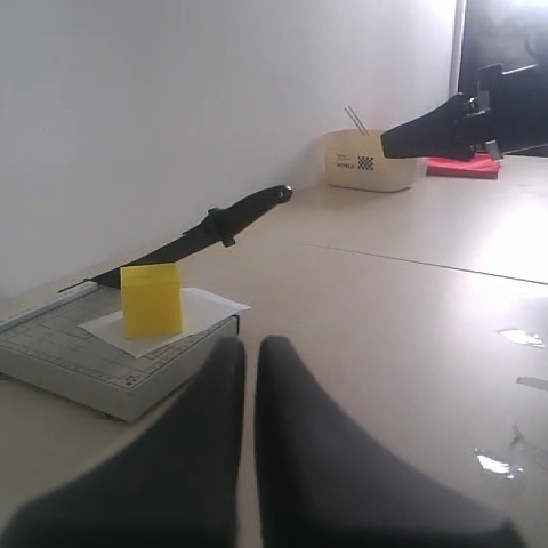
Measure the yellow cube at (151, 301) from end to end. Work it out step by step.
Actual size ≈ 7.7 cm
Opposite edges: (148, 265), (154, 334)
Apparent size = √((154 - 148)² + (334 - 265)²) = 69 px
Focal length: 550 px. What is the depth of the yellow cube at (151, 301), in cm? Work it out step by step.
Distance = focal length · actual size / apparent size = 550 · 7.7 / 69 = 61.4 cm
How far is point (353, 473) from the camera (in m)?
0.066
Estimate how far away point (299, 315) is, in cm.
70.7
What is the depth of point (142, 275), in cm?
59.2
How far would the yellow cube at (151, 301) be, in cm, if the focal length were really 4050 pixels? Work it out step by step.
Distance = focal length · actual size / apparent size = 4050 · 7.7 / 69 = 452.0 cm
